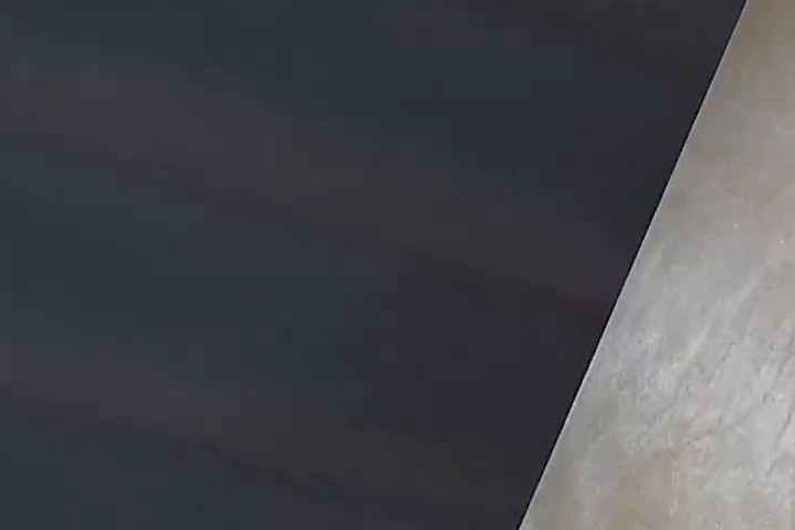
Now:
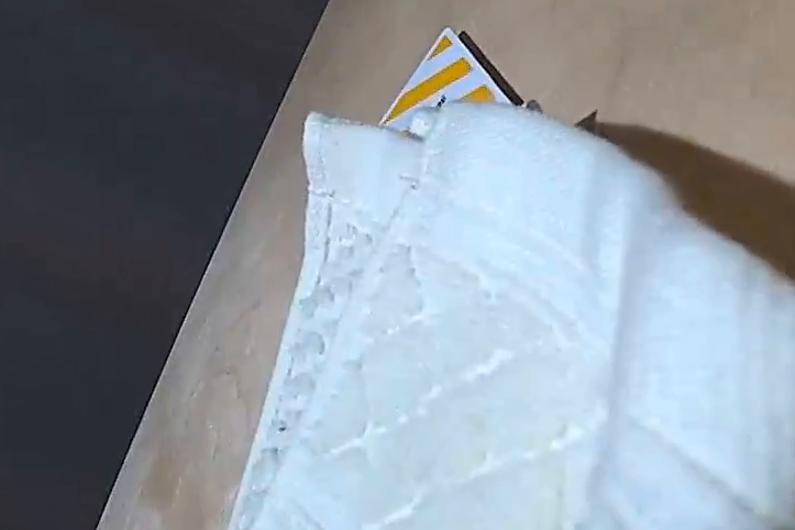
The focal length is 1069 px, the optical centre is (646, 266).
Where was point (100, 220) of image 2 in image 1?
[410, 189]
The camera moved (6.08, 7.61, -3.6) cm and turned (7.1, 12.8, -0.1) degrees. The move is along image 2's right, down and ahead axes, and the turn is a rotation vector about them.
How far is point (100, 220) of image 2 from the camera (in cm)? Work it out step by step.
Same point in image 1: (410, 189)
Lens distortion: too large to triangulate
Estimated depth ≈ 82.5 cm
